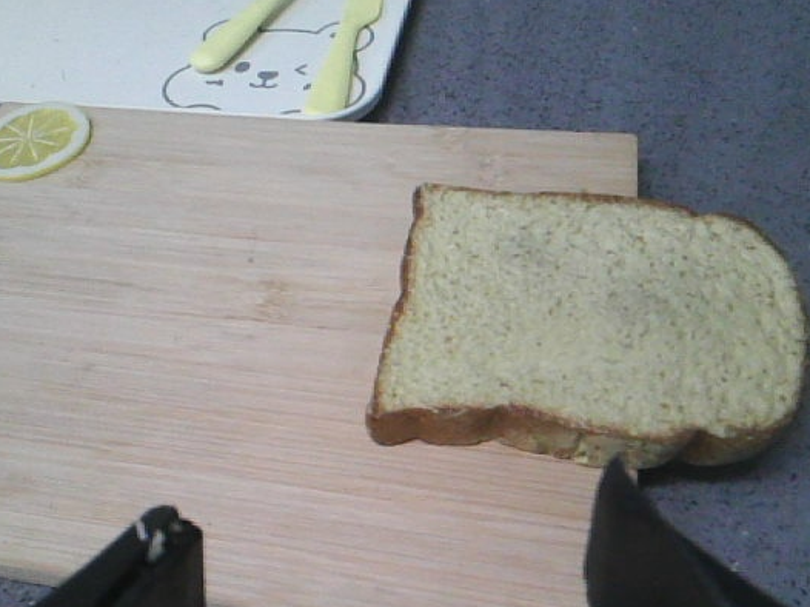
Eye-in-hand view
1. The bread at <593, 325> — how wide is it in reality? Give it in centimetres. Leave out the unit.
13.7
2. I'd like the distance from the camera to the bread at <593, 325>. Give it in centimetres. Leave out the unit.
26.3
